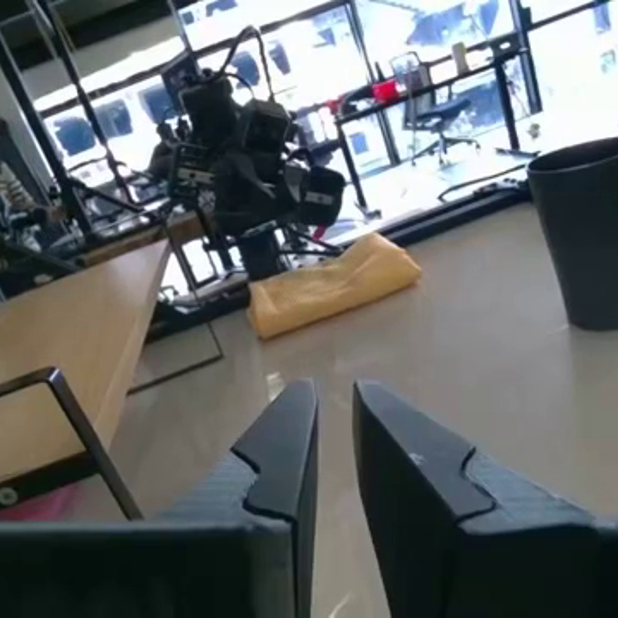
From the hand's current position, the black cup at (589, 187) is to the right.
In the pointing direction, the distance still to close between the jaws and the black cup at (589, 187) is 28.3 cm.
